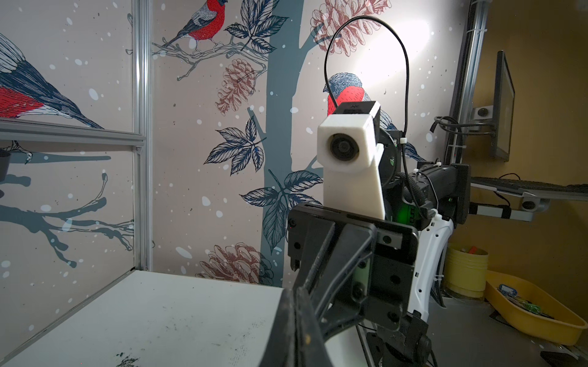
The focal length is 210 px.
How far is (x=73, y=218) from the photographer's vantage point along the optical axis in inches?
20.77

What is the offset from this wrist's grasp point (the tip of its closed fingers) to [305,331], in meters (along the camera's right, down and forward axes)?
(0.005, -0.004, -0.025)

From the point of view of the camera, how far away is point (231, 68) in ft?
2.12

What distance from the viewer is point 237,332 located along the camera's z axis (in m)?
0.50

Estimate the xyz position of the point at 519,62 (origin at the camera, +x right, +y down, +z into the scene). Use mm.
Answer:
(709, -338, 644)

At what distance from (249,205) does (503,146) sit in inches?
29.63

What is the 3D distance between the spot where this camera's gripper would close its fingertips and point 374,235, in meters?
0.08

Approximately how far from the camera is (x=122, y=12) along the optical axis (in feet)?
1.98

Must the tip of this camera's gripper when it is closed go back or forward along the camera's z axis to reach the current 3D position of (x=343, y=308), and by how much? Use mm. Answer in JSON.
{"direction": "forward", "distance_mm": 52}

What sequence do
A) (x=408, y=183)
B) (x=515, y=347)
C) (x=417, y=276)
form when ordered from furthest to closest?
1. (x=515, y=347)
2. (x=417, y=276)
3. (x=408, y=183)

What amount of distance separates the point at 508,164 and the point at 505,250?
11.27 inches

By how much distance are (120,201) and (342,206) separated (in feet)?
2.50

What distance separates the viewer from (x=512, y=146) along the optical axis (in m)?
0.68

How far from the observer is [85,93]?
0.53 meters

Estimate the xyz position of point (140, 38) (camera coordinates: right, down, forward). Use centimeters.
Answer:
(-47.7, -41.0, 64.6)

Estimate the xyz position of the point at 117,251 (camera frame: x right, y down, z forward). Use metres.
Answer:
(-0.560, 0.217, 0.660)

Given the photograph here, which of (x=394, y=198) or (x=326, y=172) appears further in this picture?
(x=394, y=198)

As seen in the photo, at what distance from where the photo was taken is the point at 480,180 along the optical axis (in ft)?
1.92

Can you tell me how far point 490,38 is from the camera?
0.64 meters

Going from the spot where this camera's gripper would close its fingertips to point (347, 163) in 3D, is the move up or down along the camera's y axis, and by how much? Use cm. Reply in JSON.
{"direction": "up", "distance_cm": 6.0}

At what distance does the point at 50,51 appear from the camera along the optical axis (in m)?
0.45

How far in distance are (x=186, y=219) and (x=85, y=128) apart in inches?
14.13

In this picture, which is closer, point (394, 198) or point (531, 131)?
point (394, 198)

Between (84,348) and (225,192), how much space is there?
446 millimetres

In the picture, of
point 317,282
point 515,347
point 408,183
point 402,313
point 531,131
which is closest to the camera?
point 317,282

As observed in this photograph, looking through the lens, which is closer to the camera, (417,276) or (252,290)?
(417,276)

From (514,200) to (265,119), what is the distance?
0.82 meters
